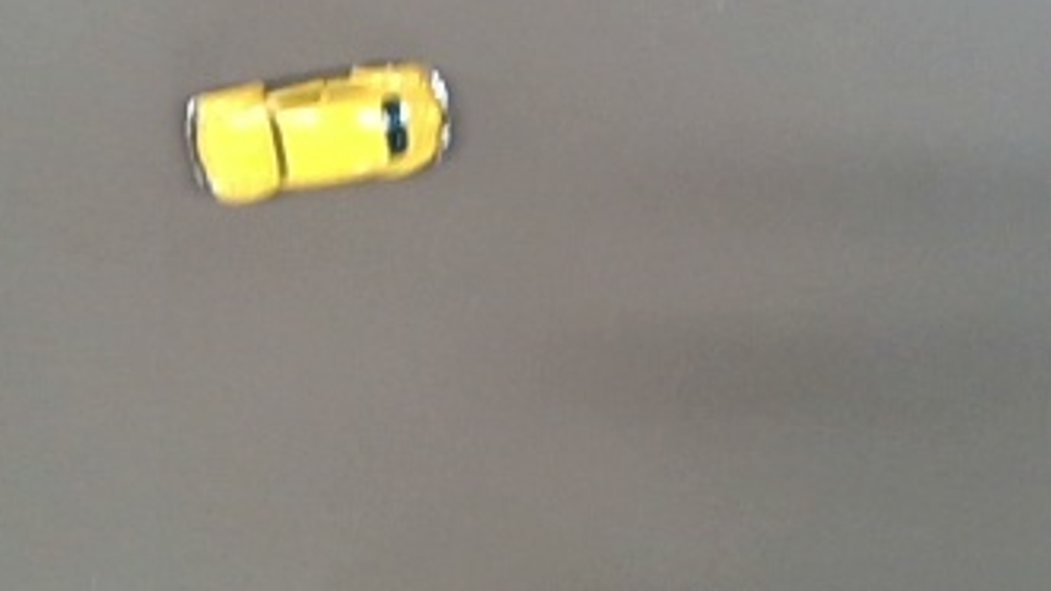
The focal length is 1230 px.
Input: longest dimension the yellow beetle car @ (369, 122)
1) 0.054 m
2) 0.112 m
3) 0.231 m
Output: 2
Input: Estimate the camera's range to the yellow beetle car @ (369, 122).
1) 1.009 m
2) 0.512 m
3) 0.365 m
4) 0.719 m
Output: 2
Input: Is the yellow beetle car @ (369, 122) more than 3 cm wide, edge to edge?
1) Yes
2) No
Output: 1
